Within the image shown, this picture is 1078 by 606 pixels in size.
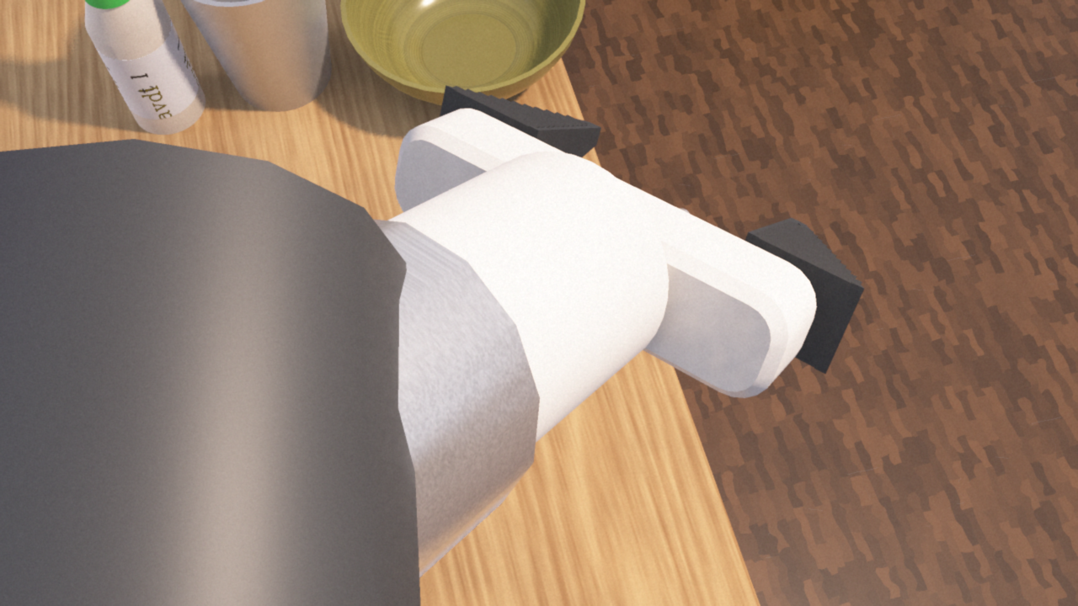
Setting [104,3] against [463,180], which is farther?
[104,3]

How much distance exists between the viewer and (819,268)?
29.9 centimetres

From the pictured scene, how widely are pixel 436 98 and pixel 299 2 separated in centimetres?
8.8

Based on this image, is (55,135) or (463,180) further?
(55,135)

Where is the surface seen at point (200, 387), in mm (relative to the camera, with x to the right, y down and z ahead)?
(-48, 12, 162)

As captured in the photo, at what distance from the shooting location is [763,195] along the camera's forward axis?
53.48 inches

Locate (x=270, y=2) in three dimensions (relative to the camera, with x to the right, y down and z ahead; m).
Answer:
(-0.138, -0.155, 0.587)

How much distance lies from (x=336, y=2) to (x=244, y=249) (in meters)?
0.579

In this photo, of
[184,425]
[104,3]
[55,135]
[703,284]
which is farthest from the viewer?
[55,135]

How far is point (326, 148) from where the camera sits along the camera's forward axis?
0.665 metres

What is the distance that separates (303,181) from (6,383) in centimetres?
5.6

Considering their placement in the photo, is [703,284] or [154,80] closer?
[703,284]

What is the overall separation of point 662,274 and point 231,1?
18.57 inches

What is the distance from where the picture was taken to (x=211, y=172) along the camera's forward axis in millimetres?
179

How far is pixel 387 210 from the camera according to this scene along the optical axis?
64.4 cm

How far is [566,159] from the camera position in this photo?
0.922ft

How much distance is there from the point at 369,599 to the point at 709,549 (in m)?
0.404

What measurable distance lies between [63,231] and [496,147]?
0.512 feet

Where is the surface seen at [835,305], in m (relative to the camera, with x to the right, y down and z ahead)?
(0.078, 0.001, 0.300)

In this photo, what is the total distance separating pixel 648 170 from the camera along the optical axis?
138.0 cm

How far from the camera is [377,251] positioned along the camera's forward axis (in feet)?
0.660

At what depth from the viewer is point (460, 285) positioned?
21.9 cm

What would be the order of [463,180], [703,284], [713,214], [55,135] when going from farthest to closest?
[713,214], [55,135], [463,180], [703,284]
